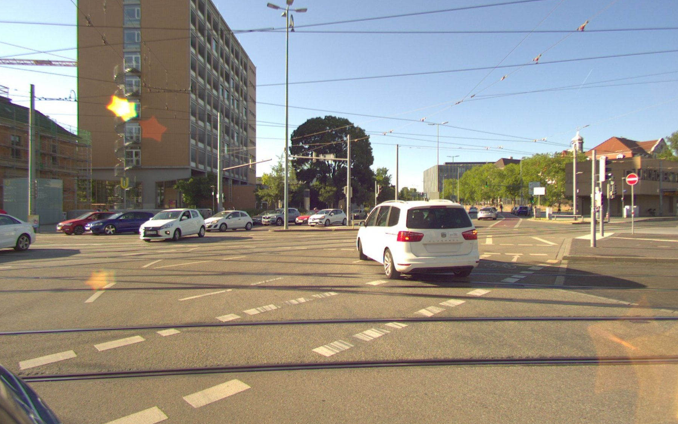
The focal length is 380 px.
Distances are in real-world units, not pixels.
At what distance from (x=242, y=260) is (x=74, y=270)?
14.2ft

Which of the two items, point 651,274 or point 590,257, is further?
point 590,257

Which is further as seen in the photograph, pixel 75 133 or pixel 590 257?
pixel 75 133

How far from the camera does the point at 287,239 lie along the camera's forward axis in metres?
19.2

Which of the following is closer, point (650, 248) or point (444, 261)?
point (444, 261)

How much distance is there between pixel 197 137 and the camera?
61611 mm

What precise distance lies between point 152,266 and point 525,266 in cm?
986

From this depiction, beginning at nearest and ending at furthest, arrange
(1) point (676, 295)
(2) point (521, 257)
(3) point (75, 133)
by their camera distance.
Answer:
(1) point (676, 295) → (2) point (521, 257) → (3) point (75, 133)

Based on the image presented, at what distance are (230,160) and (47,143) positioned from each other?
36.1 meters

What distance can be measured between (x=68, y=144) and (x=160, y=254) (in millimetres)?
45452

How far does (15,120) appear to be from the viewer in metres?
38.3

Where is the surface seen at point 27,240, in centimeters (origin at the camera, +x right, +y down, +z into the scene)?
(-1150, 103, 1352)

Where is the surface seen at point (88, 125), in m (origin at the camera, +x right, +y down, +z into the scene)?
(-39.48, -13.15, 57.83)

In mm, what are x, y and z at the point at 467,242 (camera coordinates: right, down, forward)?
(2417, 563, 7266)

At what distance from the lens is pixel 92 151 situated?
57833 millimetres

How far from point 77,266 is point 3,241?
492cm

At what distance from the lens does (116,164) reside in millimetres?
57726

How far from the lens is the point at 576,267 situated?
10.1 metres

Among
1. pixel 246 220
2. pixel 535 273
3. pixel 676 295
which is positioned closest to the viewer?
pixel 676 295

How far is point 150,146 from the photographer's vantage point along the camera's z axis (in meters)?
57.5

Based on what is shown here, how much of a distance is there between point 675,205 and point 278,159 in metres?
57.2

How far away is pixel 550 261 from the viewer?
36.4 ft

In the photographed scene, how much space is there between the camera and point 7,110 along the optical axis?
4033 centimetres
